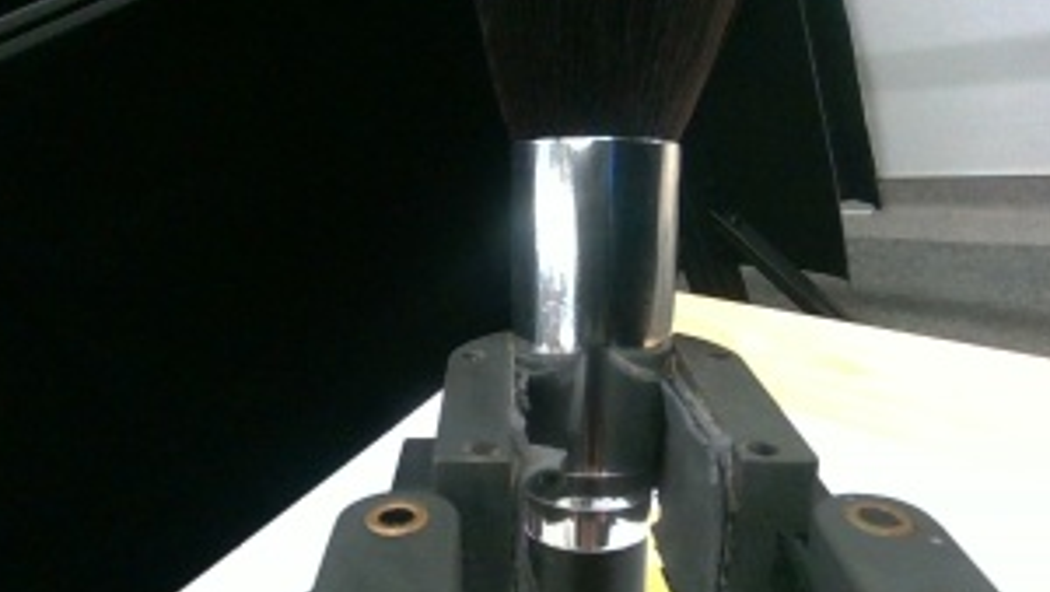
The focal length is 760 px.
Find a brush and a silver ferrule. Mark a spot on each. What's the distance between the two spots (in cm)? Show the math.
Brush: pixel (603, 15), depth ≈ 8.3 cm
Silver ferrule: pixel (593, 183), depth ≈ 9.0 cm
Gap in the image plane ≈ 1.7 cm
Depth gap = 9.0 − 8.3 = 0.7 cm
Total distance = √(gap in the image plane² + depth gap²) = √(1.7² + 0.7²) = 1.8 cm
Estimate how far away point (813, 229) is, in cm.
151.8
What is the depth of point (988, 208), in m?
1.699
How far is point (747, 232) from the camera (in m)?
1.593
